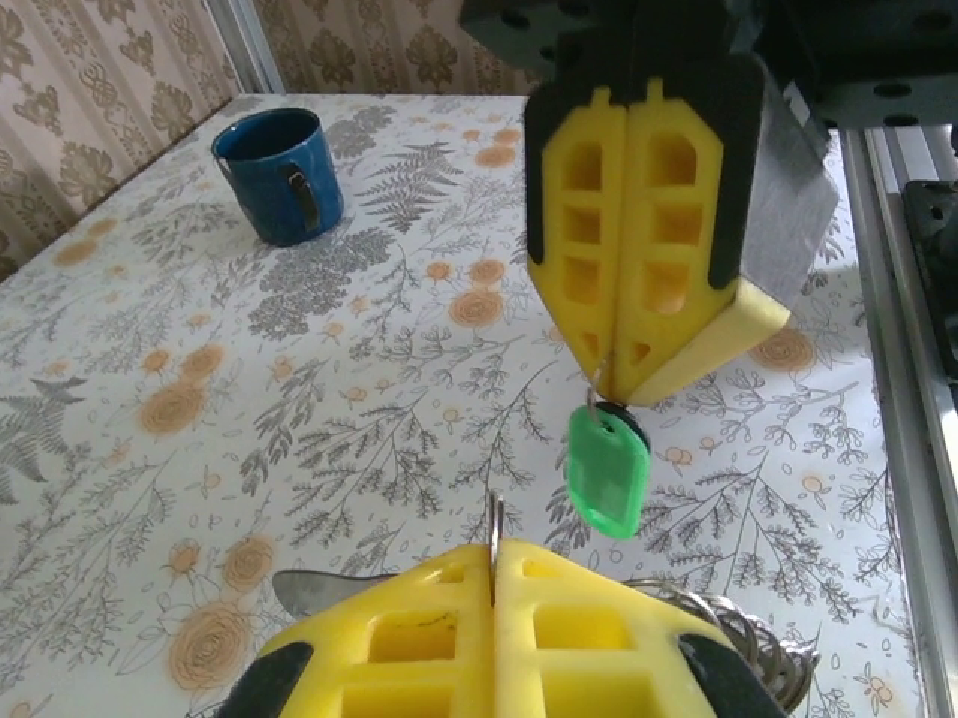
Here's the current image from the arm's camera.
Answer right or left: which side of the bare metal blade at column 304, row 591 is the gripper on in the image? right
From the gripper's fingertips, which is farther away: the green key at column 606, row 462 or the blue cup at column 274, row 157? the blue cup
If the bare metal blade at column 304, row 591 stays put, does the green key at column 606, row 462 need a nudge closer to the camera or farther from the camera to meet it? farther
